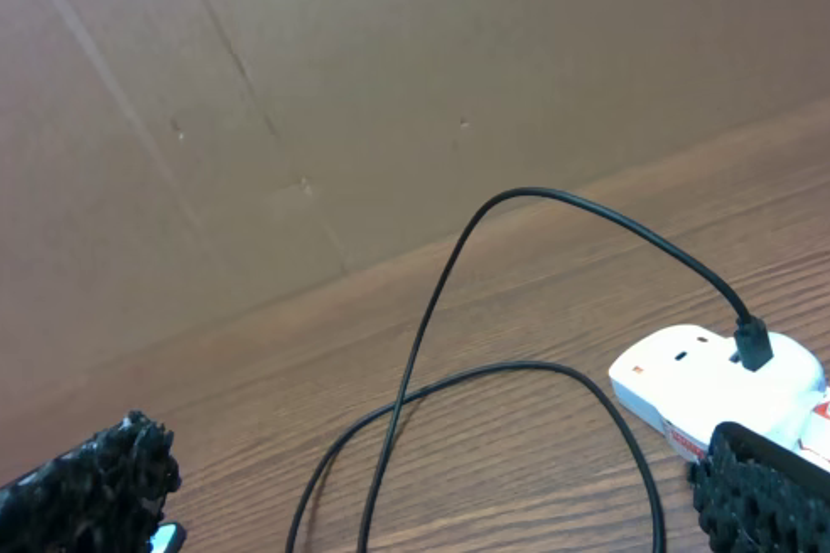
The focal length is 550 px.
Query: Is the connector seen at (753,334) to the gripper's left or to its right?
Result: right
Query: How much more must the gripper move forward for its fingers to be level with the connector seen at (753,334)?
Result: 12.7 centimetres
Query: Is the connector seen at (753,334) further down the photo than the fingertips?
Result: no
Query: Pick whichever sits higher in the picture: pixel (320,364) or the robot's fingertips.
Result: pixel (320,364)
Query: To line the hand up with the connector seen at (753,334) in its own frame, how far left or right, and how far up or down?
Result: 13.3 centimetres to the right / 6.1 centimetres down
